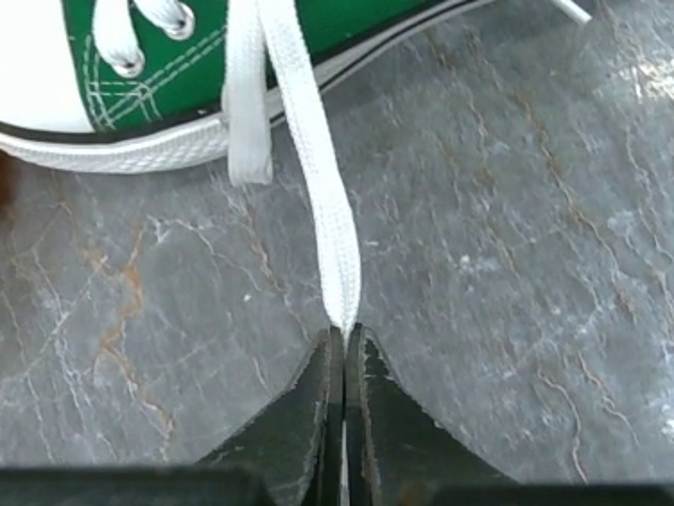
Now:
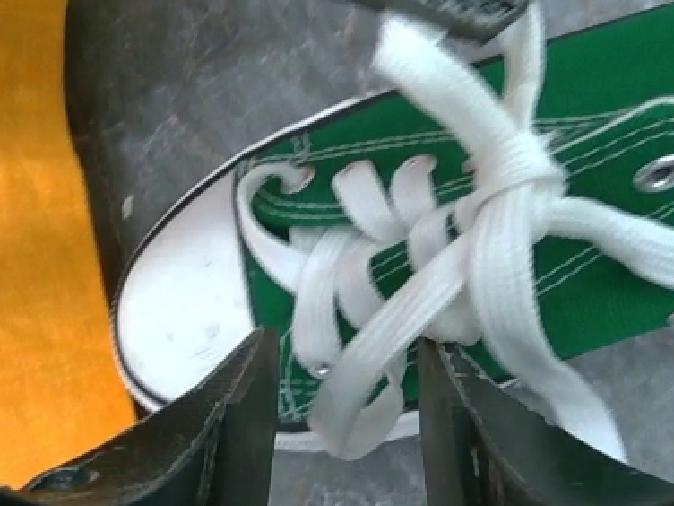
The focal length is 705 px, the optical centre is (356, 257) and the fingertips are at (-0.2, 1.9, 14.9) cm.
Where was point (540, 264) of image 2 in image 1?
out of view
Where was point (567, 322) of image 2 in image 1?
out of view
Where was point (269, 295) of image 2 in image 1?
[77, 2]
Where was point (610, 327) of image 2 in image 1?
[368, 4]
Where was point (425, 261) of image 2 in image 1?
out of view
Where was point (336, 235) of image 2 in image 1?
out of view
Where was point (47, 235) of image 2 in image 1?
out of view
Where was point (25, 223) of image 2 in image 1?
out of view
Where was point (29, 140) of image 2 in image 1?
out of view
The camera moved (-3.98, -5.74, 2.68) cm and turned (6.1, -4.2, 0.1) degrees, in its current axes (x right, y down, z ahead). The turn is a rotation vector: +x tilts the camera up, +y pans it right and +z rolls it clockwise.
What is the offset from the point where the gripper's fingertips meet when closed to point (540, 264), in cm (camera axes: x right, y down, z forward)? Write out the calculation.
Match in image 1: out of view, so can't triangulate
Depth by eye ≈ 14.7 cm
Right of the camera = (x - centre x) × depth / focal length = (540 - 356) × 14.7 / 705 = 3.8 cm
Down from the camera = (y - centre y) × depth / focal length = (264 - 257) × 14.7 / 705 = 0.1 cm
Offset = (right, down, depth) - fingertips = (3.8, 0.1, 14.7) - (-0.2, 1.9, 14.9) = (4.0, -1.8, -0.2) cm
Between the fingers? maybe
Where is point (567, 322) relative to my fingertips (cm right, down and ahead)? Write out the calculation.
Match in image 1: out of view, so can't triangulate
Depth by eye ≈ 14.8 cm
Right of the camera = (x - centre x) × depth / focal length = (567 - 356) × 14.8 / 705 = 4.4 cm
Down from the camera = (y - centre y) × depth / focal length = (322 - 257) × 14.8 / 705 = 1.4 cm
Offset = (right, down, depth) - fingertips = (4.4, 1.4, 14.8) - (-0.2, 1.9, 14.9) = (4.6, -0.5, -0.1) cm
Between the fingers? maybe
